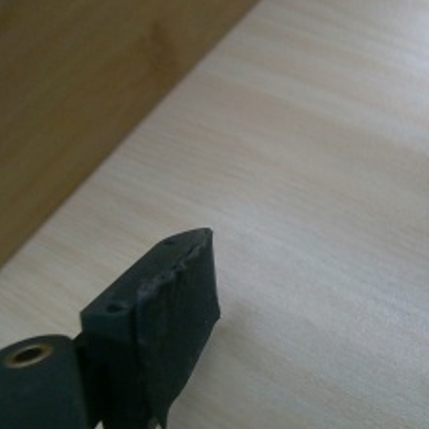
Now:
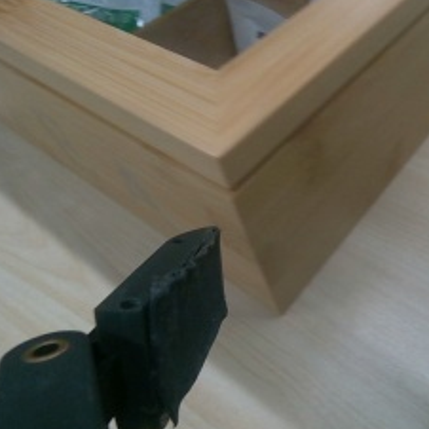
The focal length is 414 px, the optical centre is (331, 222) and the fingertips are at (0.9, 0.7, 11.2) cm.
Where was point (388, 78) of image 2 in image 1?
out of view
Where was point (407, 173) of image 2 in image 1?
[196, 76]
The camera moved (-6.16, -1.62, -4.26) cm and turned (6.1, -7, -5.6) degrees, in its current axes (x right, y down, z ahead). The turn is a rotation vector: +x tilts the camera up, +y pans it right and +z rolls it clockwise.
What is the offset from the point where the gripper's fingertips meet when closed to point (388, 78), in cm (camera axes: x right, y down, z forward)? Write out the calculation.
In image 1: out of view, so can't triangulate
Depth by eye ≈ 14.3 cm
Right of the camera = (x - centre x) * depth / focal length = (388 - 331) * 14.3 / 414 = 2.0 cm
Down from the camera = (y - centre y) * depth / focal length = (78 - 222) * 14.3 / 414 = -5.0 cm
Offset = (right, down, depth) - fingertips = (2.0, -5.0, 14.3) - (0.9, 0.7, 11.2) = (1.1, -5.7, 3.1) cm
Between the fingers? no
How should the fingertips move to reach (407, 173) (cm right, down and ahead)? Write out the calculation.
In image 1: (196, 76)
Lens distortion: small
Corrected for the turn = (196, 76) rotated by (-6.1, 7, 5.6) degrees = (265, 118)
Shift in x = 265 - 407 = -142 px
Pixels from centre = 265 - 331 = -66 px
Depth = (focal length * move right - pixels from centre * move ahead) / shift = (414 * (-6.16) - (-66) * (-4.26)) / (-142) = (-2550.24 - 281.16) / (-142) = -2831.4 / (-142) = 19.9 cm
Right of the camera = (x - centre x) * depth / focal length = (407 - 331) * 19.9 / 414 = 3.7 cm
Down from the camera = (y - centre y) * depth / focal length = (173 - 222) * 19.9 / 414 = -2.4 cm
Offset = (right, down, depth) - fingertips = (3.7, -2.4, 19.9) - (0.9, 0.7, 11.2) = (2.8, -3.1, 8.7) cm
Between the fingers? no
